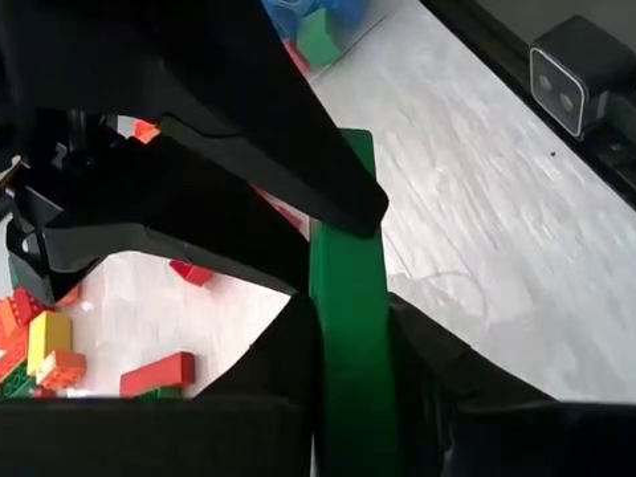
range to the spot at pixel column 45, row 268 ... 14 centimeters
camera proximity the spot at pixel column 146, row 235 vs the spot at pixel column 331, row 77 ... the spot at pixel column 146, row 235
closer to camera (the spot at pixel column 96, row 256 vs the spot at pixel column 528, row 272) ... the spot at pixel column 96, row 256
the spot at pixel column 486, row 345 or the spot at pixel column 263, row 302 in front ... the spot at pixel column 486, row 345
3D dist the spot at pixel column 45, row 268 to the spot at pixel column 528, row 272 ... 23 centimeters
